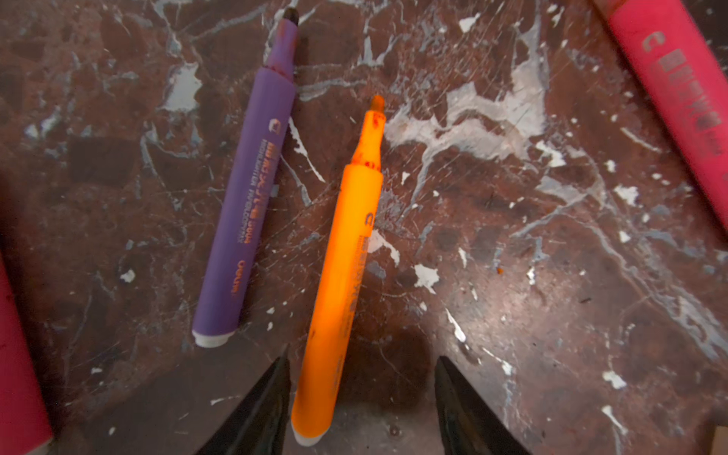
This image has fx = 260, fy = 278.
<question>With y pointing up, when moving the mouse from the red-pink pen at (653, 27) to the orange pen at (357, 203), is the vertical offset negative or positive?</question>
<answer>negative</answer>
<question>Which horizontal direction in the camera image points from the red-pink pen at (653, 27) toward the orange pen at (357, 203): right or left?</question>
<answer>left</answer>
<question>If a tool sits on the left side of the red-pink pen at (653, 27) in the camera's view and pushes it sideways, will the red-pink pen at (653, 27) move away from the gripper?</question>
<answer>yes</answer>
